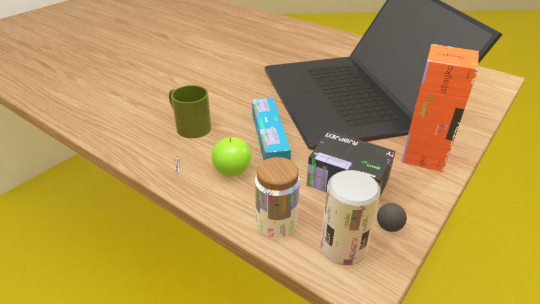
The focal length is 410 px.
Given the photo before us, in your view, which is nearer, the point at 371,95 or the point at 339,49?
the point at 371,95

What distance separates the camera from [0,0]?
51.47 inches

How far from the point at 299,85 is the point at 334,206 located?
1.621 feet

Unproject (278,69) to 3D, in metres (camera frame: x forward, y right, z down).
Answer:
(1.024, 0.022, -0.206)

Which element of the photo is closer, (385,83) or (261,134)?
(261,134)

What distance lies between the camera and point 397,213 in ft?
1.948

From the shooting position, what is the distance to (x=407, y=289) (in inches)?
21.45

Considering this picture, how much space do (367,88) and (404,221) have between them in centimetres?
42.8

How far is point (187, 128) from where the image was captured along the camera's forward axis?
2.602 feet

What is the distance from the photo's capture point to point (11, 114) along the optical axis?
4.807 ft

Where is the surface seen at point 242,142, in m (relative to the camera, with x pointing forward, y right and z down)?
(0.699, -0.047, -0.016)

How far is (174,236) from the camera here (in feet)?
4.556

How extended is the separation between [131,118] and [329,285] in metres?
0.547

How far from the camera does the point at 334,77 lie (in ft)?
3.240

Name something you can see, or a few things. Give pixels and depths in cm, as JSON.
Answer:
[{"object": "ball", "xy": [392, 217], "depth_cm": 59.3}, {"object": "mug", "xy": [191, 113], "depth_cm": 77.2}, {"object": "box", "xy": [270, 129], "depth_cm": 77.0}]

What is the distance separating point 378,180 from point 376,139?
20.1cm

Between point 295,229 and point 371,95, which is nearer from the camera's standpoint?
point 295,229

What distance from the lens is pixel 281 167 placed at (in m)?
0.566
